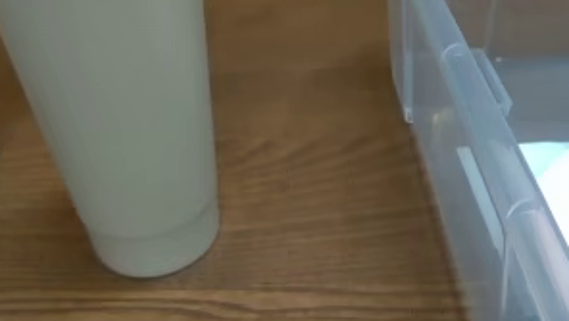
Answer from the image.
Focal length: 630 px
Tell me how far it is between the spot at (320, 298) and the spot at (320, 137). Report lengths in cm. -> 12.8 cm.
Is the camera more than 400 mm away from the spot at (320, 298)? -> Nope.
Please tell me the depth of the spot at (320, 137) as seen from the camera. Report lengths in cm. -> 40.4 cm.
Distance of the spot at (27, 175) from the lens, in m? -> 0.395 m.
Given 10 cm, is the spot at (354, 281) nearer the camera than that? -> Nope.
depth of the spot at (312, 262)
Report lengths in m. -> 0.323 m.
